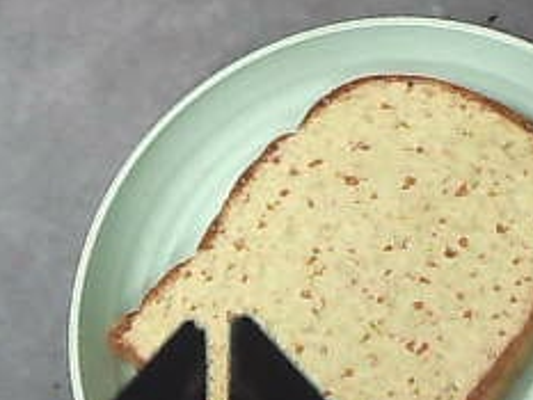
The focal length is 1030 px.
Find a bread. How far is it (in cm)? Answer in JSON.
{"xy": [394, 241], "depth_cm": 32.7}
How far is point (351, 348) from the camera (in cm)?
31.5
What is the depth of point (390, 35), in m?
0.369
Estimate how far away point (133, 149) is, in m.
0.414
